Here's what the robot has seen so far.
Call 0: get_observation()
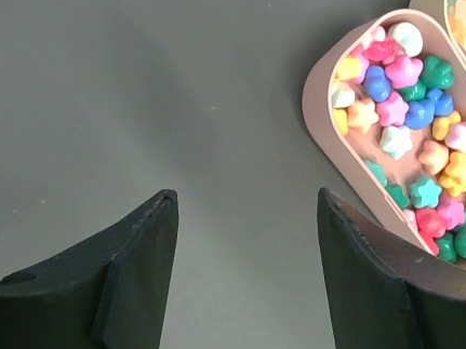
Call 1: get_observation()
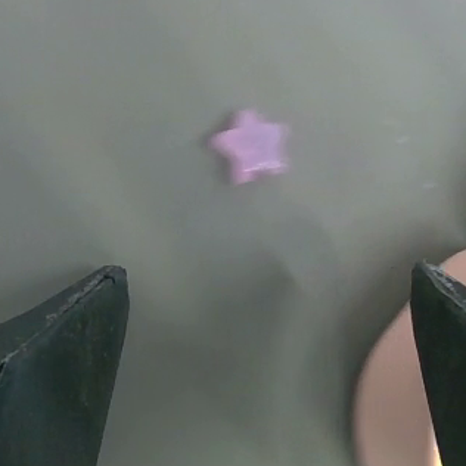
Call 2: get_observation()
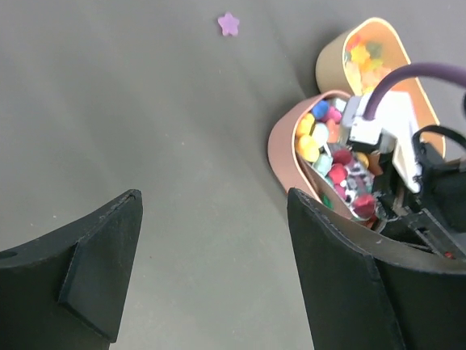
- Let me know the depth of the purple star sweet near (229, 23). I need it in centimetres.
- 28.8 centimeters or so.
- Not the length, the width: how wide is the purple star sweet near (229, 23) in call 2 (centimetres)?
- Best guess: 2.0 centimeters.
